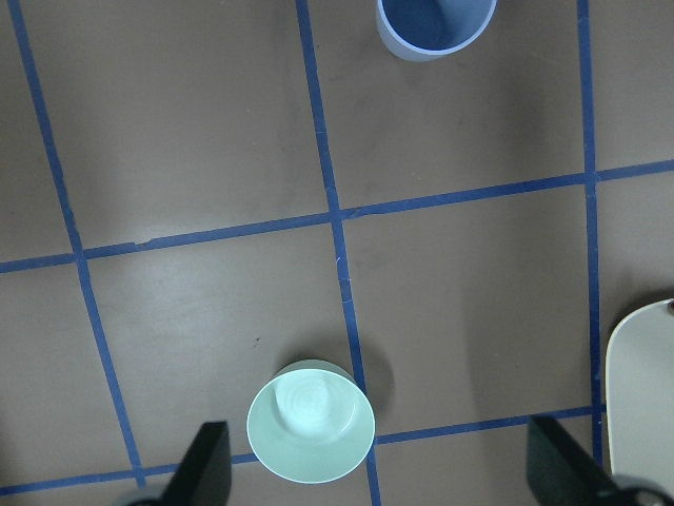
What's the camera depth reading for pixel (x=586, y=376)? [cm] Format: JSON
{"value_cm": 49.0}
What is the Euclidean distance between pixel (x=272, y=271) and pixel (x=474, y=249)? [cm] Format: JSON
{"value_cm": 19.1}
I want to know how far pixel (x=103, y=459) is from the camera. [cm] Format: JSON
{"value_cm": 51.1}
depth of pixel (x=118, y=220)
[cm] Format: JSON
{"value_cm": 45.3}
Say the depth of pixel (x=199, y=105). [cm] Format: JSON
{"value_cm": 43.0}
